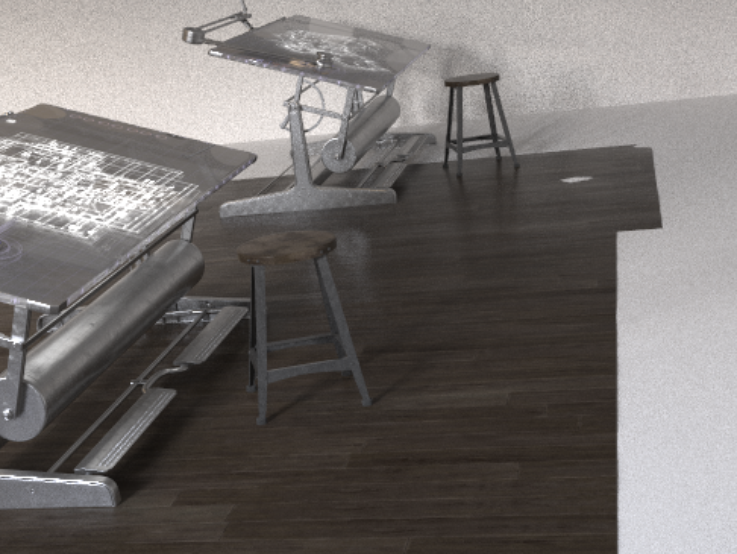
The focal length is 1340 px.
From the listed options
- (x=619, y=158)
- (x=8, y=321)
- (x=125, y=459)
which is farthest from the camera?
(x=619, y=158)

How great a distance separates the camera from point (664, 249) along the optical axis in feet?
18.4

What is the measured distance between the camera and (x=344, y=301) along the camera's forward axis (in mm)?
5393

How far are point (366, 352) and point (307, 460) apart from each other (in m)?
0.95

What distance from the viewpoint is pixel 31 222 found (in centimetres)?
394

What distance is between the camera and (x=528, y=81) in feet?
31.1

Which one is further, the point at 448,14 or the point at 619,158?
the point at 448,14

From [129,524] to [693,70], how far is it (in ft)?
22.0

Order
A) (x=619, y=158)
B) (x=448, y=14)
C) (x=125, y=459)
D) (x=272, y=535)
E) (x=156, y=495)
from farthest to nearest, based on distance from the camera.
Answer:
(x=448, y=14) > (x=619, y=158) > (x=125, y=459) > (x=156, y=495) > (x=272, y=535)

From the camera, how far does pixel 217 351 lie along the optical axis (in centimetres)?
494

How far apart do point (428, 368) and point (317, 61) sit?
9.91 feet

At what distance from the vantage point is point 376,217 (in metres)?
6.85

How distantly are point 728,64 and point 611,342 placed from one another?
17.2 feet

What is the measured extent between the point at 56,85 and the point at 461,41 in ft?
10.0

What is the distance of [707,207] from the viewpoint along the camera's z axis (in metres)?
6.23

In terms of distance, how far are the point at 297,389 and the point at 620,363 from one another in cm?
105

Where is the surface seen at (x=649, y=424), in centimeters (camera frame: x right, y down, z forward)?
(79, 41, 381)

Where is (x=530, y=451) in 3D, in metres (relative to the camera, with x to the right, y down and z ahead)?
(0.44, 0.48, 3.71)

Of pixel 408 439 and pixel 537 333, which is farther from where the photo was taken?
pixel 537 333

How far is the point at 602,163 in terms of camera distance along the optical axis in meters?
7.51

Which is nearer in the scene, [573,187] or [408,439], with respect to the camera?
[408,439]

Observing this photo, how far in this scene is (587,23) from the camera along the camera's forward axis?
930 centimetres

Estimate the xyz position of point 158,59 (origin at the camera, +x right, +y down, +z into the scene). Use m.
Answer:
(-1.55, -1.60, 9.89)
